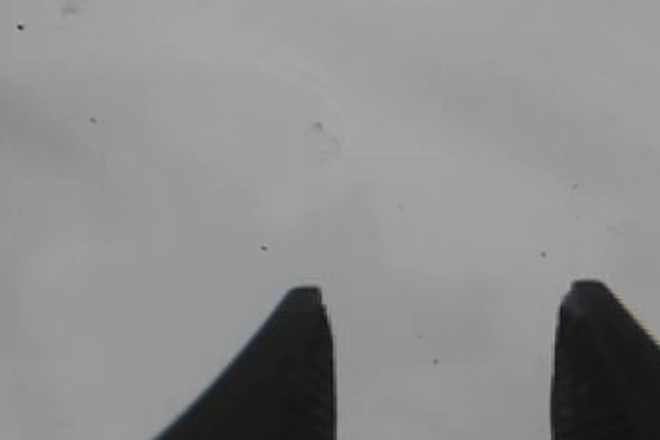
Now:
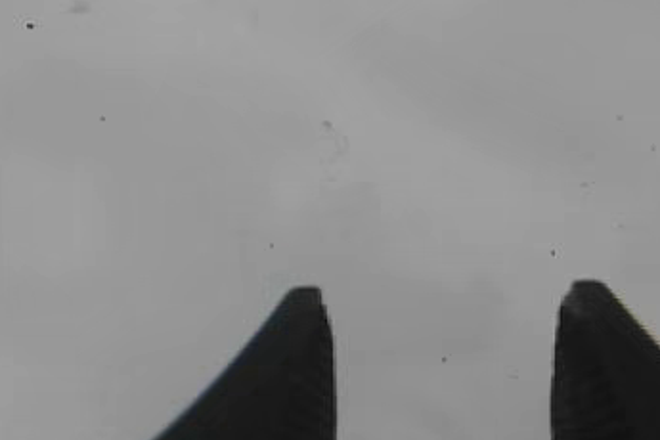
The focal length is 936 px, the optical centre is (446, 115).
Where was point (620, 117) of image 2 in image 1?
[614, 117]
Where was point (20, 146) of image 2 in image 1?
[12, 149]
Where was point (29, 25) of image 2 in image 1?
[20, 27]
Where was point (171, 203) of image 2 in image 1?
[164, 206]
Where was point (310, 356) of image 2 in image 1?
on the gripper
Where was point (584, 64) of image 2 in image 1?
[578, 63]
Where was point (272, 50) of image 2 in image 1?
[265, 52]
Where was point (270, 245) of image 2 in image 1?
[264, 247]
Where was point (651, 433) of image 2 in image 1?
on the gripper
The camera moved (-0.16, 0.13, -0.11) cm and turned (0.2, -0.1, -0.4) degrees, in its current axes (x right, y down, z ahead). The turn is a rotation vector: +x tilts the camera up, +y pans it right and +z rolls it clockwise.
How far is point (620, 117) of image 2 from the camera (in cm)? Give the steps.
In image 1: (614, 117)
Lens distortion: small
With the camera's turn undone = (614, 117) rotated by (-0.2, 0.1, 0.4) degrees = (616, 121)
Shift in x = 616 - 620 = -4 px, too small to triangulate
Estimated depth ≈ 28.0 cm
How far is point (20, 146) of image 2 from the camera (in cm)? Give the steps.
In image 1: (12, 149)
Lens distortion: small
With the camera's turn undone = (12, 149) rotated by (-0.2, 0.1, 0.4) degrees = (14, 149)
Shift in x = 14 - 20 = -6 px, too small to triangulate
Estimated depth ≈ 30.1 cm
